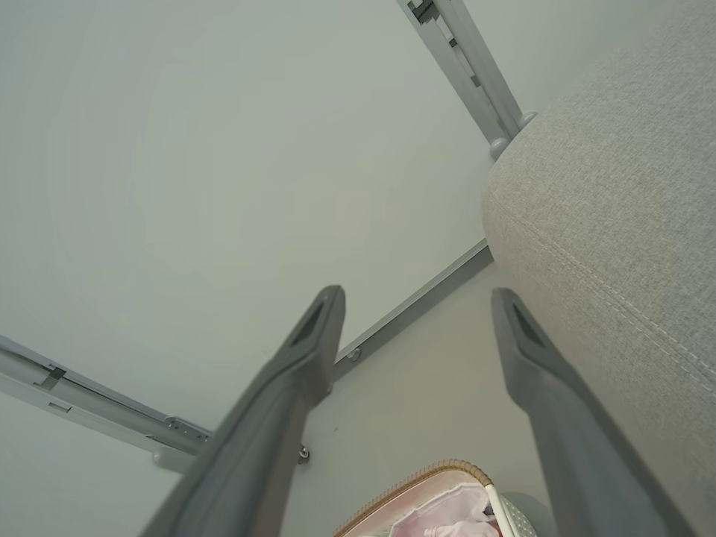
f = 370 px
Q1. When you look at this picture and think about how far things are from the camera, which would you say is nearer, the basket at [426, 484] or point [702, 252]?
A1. point [702, 252]

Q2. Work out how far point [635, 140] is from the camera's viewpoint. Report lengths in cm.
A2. about 25.1 centimeters

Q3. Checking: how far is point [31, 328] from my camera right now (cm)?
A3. about 82.6 centimeters

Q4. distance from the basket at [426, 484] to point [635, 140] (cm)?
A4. about 45.7 centimeters

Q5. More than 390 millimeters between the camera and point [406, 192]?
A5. yep

